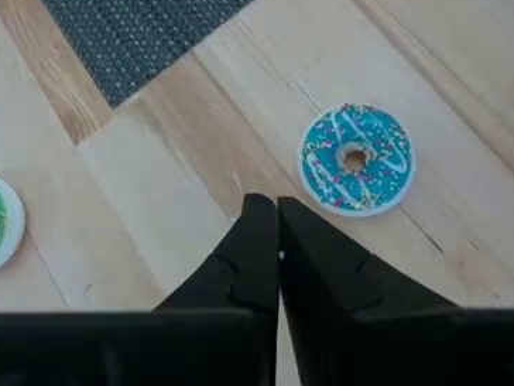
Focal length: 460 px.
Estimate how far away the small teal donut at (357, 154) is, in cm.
19.1
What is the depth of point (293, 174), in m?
0.212
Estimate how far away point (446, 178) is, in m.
0.198
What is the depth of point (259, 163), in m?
0.217
